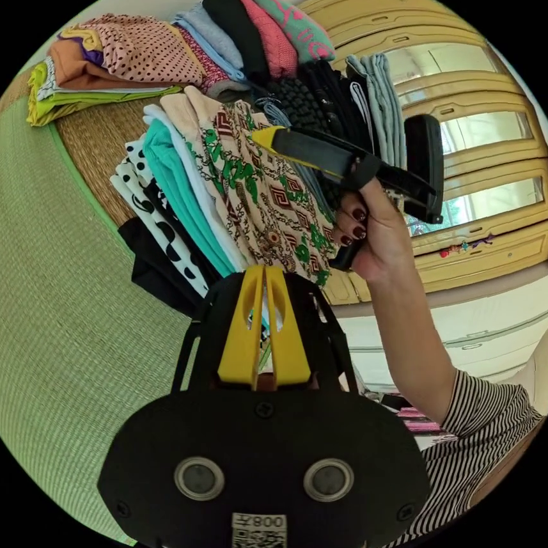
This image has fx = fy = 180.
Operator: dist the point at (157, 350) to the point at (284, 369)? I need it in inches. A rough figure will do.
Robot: About 9 in.
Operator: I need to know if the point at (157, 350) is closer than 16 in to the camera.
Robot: Yes.
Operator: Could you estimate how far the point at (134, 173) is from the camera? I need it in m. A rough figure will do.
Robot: About 0.19 m.
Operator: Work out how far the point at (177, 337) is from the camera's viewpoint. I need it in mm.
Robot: About 234 mm.
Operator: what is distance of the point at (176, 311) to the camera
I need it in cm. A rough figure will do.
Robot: About 24 cm.
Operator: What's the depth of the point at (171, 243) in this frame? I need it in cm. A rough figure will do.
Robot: About 23 cm.
